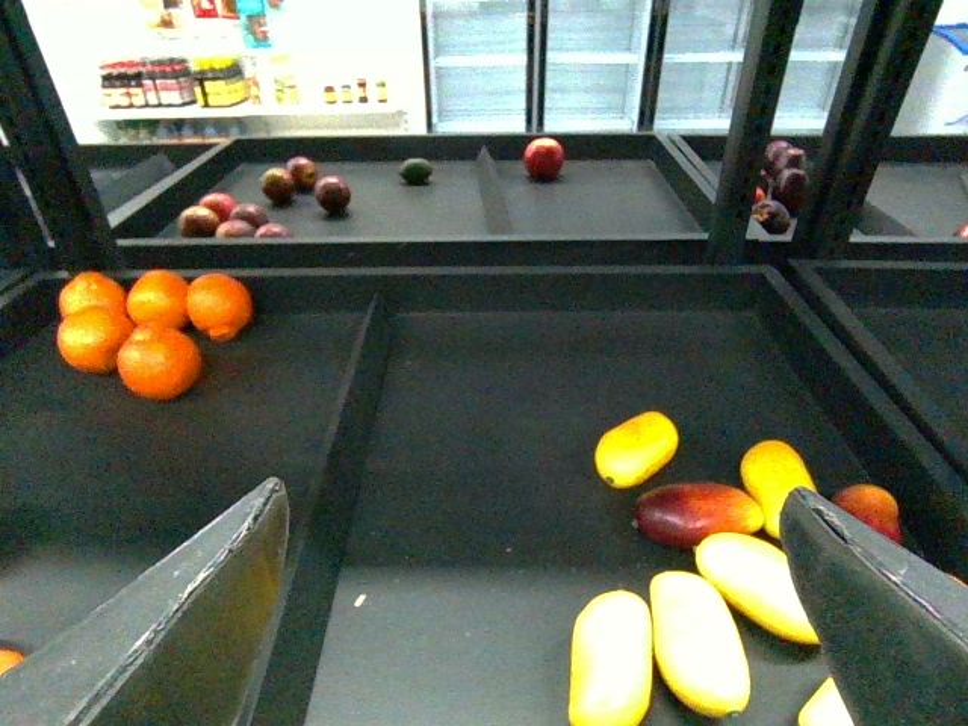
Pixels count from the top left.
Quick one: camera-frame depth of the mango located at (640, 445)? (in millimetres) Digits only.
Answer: 638
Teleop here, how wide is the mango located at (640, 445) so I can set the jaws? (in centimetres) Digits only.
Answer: 6.5
